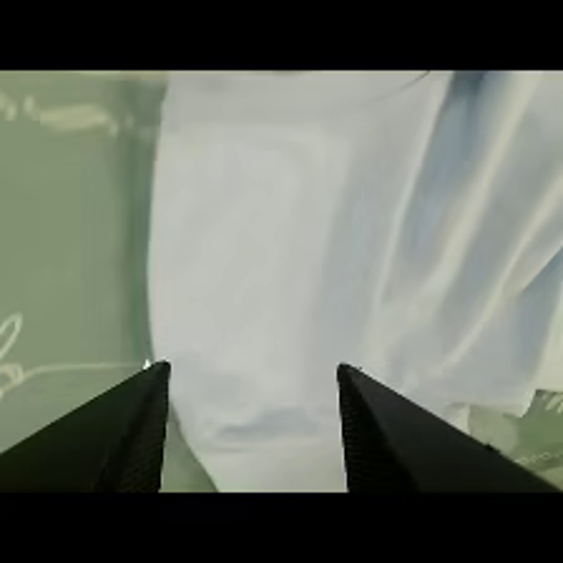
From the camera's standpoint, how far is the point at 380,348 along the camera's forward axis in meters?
0.355

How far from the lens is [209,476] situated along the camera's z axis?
33.8cm

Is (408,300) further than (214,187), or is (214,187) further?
(408,300)

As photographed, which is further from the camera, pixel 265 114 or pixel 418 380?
pixel 418 380

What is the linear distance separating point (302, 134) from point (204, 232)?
2.34 inches

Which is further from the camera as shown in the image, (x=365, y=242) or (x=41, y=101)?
(x=365, y=242)

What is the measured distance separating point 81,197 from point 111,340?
0.068 metres

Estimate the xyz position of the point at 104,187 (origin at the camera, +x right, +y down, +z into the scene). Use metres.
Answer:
(-0.060, -0.040, 0.230)

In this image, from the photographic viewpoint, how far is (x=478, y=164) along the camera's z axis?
32.3 centimetres

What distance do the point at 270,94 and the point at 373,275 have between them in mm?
120

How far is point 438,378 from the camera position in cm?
39.7

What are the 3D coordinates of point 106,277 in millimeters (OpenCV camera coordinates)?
(-64, -6, 248)

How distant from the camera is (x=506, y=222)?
356mm

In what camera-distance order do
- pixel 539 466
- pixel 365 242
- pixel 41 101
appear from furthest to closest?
pixel 539 466
pixel 365 242
pixel 41 101

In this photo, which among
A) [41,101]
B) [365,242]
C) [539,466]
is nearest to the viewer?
[41,101]

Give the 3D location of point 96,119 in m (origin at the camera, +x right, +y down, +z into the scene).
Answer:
(-0.059, -0.062, 0.216)

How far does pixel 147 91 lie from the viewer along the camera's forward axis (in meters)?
0.220

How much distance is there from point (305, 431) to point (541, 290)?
7.48 inches

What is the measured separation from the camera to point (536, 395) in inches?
18.65

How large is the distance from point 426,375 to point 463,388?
0.141ft

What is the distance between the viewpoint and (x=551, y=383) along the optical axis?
0.473 meters

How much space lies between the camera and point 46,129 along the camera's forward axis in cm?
21.0

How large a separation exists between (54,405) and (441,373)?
24.6 centimetres
